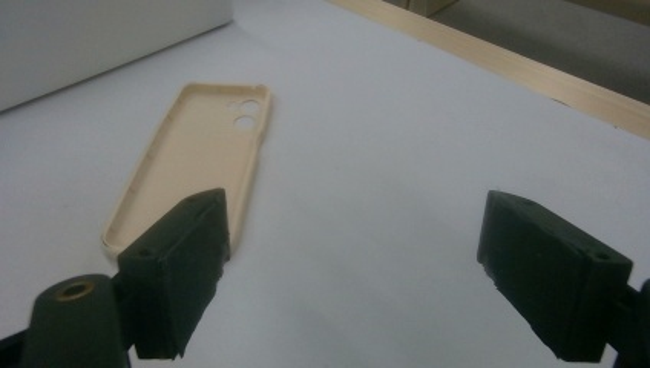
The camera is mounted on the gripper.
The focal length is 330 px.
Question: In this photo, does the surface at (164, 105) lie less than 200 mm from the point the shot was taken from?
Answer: no

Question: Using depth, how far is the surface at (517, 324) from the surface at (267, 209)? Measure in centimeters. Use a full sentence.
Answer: The Euclidean distance from the surface at (517, 324) to the surface at (267, 209) measures 16.1 cm.

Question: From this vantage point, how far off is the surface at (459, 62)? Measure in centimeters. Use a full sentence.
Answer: The surface at (459, 62) is at a depth of 33.8 cm.

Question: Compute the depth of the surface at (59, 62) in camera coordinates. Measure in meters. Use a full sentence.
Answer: The surface at (59, 62) lies at roughly 0.282 m from the camera.

